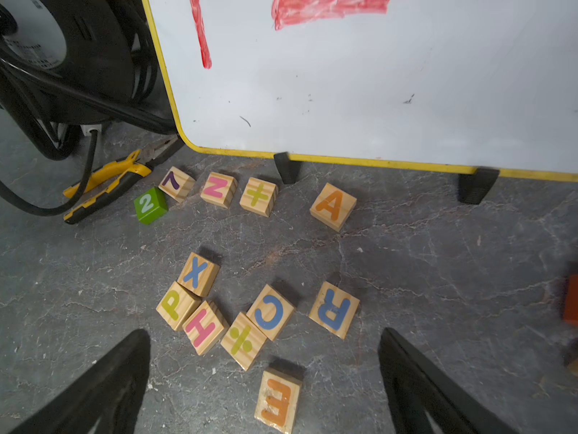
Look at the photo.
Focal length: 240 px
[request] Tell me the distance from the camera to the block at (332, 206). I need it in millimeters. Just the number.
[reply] 222
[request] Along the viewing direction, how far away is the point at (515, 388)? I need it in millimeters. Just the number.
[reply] 176
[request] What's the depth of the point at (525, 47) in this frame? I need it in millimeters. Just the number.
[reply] 161
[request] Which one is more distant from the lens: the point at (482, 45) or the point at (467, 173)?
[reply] point at (467, 173)
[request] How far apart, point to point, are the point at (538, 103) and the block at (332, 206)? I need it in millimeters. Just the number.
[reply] 146
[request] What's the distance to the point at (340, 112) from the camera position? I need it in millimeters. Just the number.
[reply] 206
